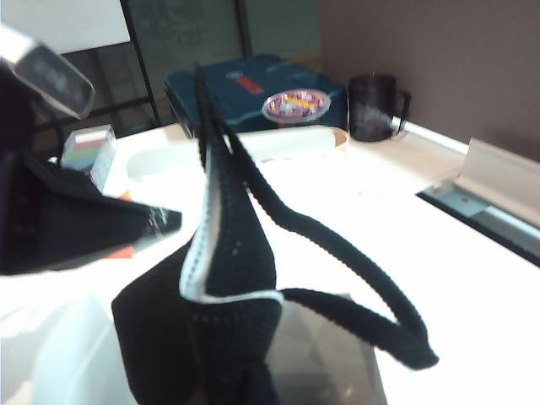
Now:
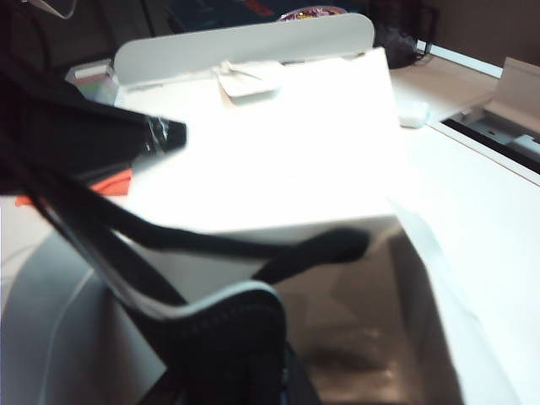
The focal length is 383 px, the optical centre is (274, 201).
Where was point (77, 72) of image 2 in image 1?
[77, 137]
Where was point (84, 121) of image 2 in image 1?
[95, 214]
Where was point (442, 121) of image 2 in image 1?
[416, 194]
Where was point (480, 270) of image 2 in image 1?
[450, 340]
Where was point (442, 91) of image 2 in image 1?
[416, 165]
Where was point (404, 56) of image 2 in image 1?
[381, 132]
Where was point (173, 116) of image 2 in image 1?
[171, 206]
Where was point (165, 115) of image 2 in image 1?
[165, 205]
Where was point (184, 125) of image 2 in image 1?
[180, 213]
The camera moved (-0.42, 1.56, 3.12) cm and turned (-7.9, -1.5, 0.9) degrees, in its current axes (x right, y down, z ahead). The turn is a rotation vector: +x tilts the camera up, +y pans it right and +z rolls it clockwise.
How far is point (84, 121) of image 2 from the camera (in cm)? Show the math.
Match in image 1: (95, 214)
Lens distortion: small
With the camera's turn undone = (95, 214) rotated by (7.9, 1.5, -0.9) degrees = (106, 164)
Shift in y = 164 - 121 = 43 px
Pixels from centre = 164 - 201 = -37 px
Depth = (focal length × move down - pixels from centre × move ahead) / shift = (383 × 1.56 - (-37) × 3.12) / 43 = (597.48 - (-115.44)) / 43 = 712.92 / 43 = 16.6 cm
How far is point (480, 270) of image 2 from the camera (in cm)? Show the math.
Match in image 1: (450, 340)
Lens distortion: small
With the camera's turn undone = (450, 340) rotated by (7.9, 1.5, -0.9) degrees = (457, 281)
Shift in x = 457 - 480 = -23 px
Pixels from centre = 457 - 274 = 183 px
Depth = (focal length × move right - pixels from centre × move ahead) / shift = (383 × (-0.42) - 183 × 3.12) / (-23) = (-160.86 - 570.96) / (-23) = -731.82 / (-23) = 31.8 cm
